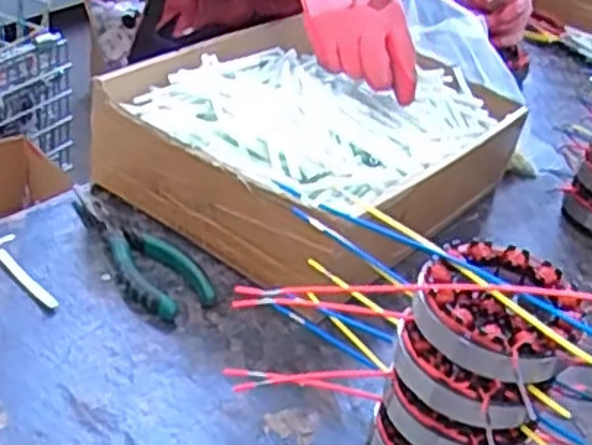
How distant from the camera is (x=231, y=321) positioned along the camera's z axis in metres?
0.57

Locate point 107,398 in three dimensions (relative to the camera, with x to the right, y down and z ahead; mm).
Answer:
(-112, 104, 502)

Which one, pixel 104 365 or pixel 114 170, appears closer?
pixel 104 365

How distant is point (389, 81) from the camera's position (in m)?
0.69

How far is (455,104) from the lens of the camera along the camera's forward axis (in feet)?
2.51

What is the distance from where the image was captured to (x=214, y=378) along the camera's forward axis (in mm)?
530

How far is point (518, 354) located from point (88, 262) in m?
0.32

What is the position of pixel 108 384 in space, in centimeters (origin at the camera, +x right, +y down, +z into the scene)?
(-11.3, 9.7, 51.1)

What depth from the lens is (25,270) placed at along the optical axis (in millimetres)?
578

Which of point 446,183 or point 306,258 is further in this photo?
point 446,183

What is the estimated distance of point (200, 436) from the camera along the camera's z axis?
1.618ft

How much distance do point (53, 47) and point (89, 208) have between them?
82.5 cm

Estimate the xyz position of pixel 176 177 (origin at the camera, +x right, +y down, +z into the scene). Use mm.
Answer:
(-86, -32, 609)

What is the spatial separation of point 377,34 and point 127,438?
0.37 m

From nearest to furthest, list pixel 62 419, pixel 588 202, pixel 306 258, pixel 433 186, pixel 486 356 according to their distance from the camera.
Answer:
pixel 486 356
pixel 62 419
pixel 306 258
pixel 433 186
pixel 588 202

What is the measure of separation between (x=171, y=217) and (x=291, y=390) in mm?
175

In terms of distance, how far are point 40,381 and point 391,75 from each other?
1.196ft

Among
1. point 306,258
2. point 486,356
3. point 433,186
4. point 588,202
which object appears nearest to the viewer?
point 486,356

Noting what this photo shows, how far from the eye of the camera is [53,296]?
1.848 feet

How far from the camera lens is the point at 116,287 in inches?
22.98

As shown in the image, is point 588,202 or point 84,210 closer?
point 84,210

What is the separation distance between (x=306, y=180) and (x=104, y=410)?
0.21m

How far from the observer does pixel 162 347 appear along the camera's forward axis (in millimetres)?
547
